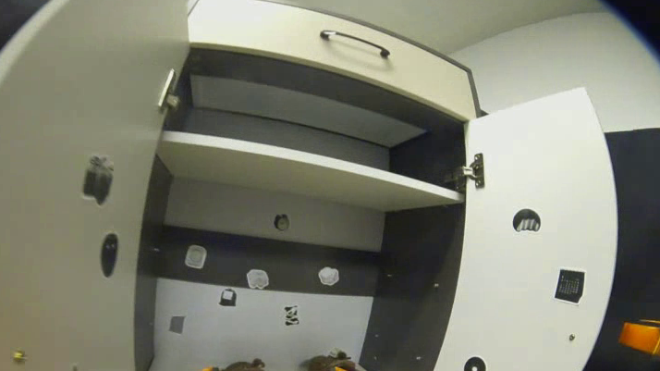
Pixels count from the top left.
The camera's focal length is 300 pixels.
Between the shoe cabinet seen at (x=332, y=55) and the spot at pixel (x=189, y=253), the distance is 482 millimeters.
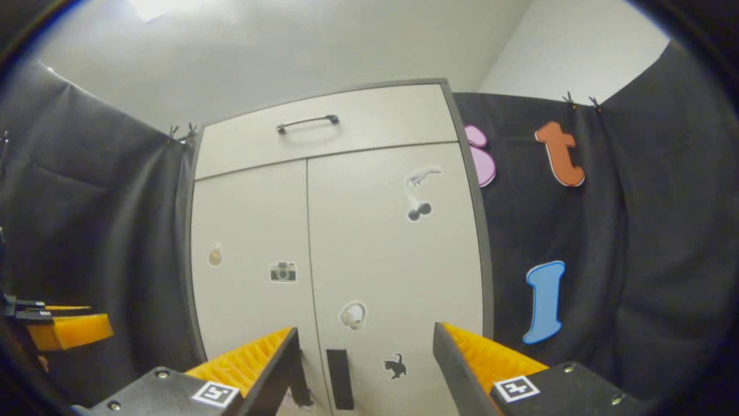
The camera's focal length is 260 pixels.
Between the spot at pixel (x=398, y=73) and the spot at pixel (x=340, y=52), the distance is 648 millimeters.
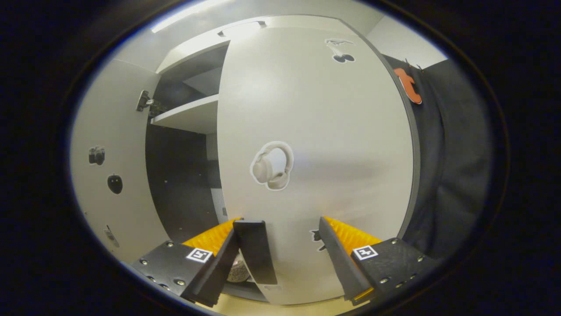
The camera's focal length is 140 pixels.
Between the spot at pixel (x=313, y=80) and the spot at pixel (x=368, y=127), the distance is 89 millimeters.
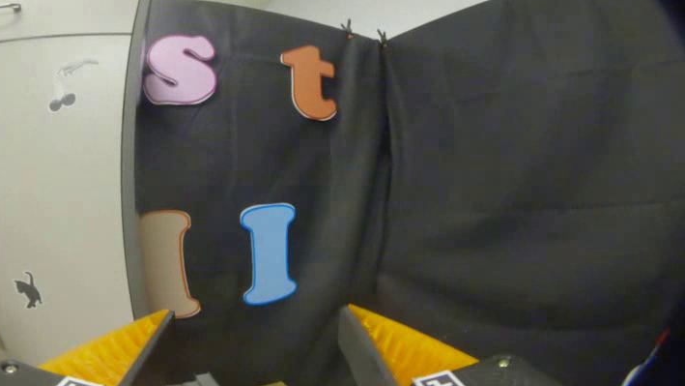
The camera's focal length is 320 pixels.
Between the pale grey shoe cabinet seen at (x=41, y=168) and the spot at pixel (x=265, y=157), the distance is 569 millimeters.
